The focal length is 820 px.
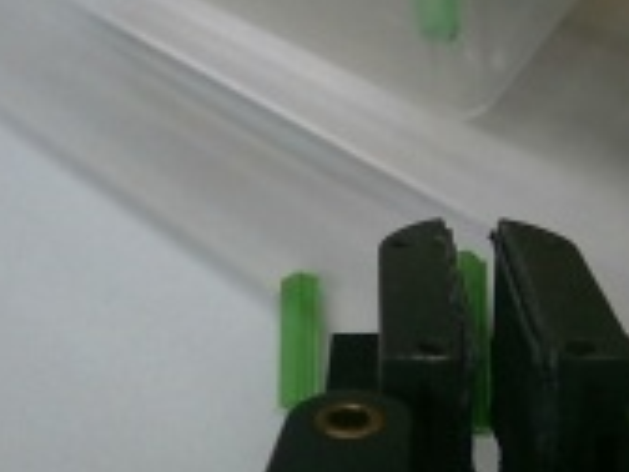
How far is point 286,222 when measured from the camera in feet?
0.511

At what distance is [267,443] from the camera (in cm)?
13.4

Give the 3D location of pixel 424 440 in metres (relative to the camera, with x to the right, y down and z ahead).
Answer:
(0.011, 0.020, 0.077)

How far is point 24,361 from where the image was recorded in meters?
0.153

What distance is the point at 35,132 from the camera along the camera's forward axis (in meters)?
0.183

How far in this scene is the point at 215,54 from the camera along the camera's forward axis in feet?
0.602

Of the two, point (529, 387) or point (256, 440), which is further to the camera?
point (256, 440)

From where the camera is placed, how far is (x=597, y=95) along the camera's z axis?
0.155 m

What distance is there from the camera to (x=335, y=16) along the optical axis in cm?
18.1

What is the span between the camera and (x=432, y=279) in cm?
9.0

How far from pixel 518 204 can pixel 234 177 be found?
0.056 m

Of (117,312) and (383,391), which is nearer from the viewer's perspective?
(383,391)

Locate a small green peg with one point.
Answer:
(473,327)

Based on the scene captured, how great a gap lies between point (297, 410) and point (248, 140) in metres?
0.102

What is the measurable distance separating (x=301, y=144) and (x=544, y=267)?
0.083 m

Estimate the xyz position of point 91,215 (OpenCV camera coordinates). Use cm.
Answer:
(-4.4, -0.4, 16.7)

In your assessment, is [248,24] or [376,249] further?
[248,24]

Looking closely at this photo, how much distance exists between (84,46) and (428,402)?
146 millimetres
